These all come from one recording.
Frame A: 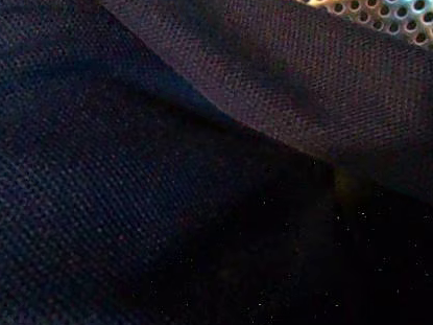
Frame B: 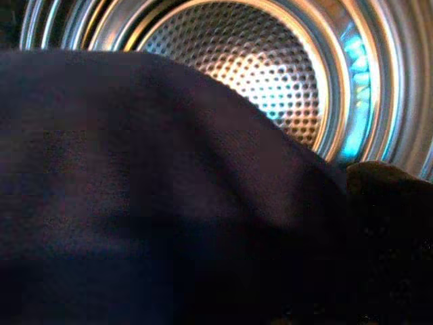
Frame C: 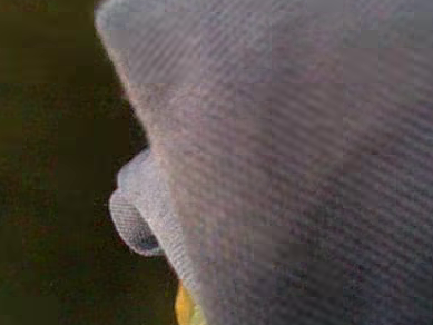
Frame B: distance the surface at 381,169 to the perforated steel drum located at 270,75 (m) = 0.335
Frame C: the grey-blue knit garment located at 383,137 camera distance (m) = 0.056
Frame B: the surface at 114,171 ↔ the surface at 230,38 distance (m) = 0.382
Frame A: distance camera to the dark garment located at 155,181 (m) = 0.066
